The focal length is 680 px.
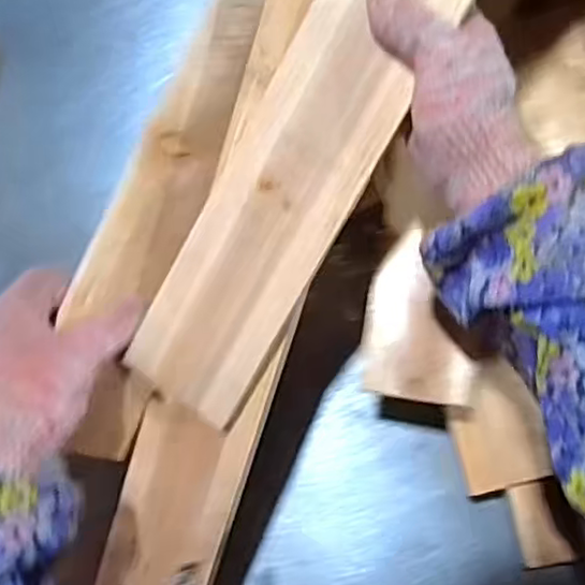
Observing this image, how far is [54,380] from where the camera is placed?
41.3 cm

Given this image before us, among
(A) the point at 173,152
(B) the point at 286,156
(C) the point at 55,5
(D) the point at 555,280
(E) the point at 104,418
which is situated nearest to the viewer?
(D) the point at 555,280

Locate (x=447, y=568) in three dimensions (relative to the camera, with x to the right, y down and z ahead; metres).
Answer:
(0.129, 0.221, 0.592)

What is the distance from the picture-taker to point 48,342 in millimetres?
420

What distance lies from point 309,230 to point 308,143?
5.1 cm

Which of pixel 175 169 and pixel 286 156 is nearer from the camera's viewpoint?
pixel 286 156

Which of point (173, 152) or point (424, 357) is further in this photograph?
point (424, 357)

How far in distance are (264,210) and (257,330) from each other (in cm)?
7.4

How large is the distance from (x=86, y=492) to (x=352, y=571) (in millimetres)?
231

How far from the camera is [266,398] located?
1.505ft

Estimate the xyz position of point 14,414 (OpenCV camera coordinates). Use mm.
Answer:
(-150, 63, 399)

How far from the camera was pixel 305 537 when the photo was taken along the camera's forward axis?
608 millimetres

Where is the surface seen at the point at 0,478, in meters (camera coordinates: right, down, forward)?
(-0.147, 0.091, 0.378)

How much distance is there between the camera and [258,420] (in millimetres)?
464

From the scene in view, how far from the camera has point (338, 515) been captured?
0.609 meters

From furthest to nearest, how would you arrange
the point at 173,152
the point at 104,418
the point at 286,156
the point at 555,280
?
the point at 104,418 > the point at 173,152 > the point at 286,156 > the point at 555,280

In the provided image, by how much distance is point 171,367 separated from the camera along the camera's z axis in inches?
17.90

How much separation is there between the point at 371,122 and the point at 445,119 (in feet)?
0.166

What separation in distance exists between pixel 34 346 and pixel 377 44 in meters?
0.261

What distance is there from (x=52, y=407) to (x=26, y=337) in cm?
4.3

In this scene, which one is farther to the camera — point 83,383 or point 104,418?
point 104,418

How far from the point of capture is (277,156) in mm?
399

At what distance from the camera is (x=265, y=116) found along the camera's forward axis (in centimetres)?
39.8
